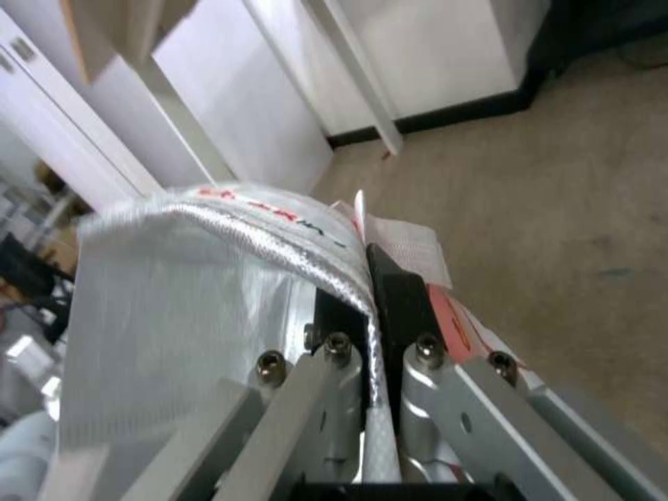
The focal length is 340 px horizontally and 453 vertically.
**Which is farther out, the spot at pixel (x=449, y=130) or the spot at pixel (x=219, y=53)?**
The spot at pixel (x=219, y=53).

**From this vantage point, how far off is the spot at pixel (x=486, y=65)?**
877 millimetres.

**hey which is further back, the spot at pixel (x=329, y=40) or the spot at pixel (x=289, y=174)**
The spot at pixel (x=289, y=174).

**Has the spot at pixel (x=382, y=99) got more than 800 millimetres of space between it and the camera? True or false?**
True.

**Tell me how far into the scene the spot at pixel (x=275, y=177) sits, measured from the camera.**
1430 millimetres.

**How far is the spot at pixel (x=329, y=40) from the spot at pixel (x=289, y=174)?**
539 millimetres.

